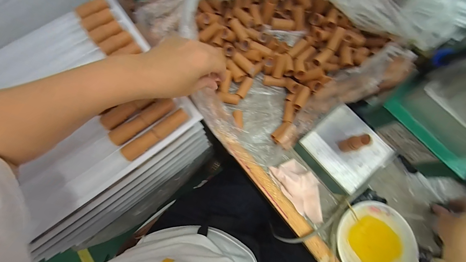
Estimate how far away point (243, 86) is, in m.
0.42
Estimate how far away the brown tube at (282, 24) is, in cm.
42.2
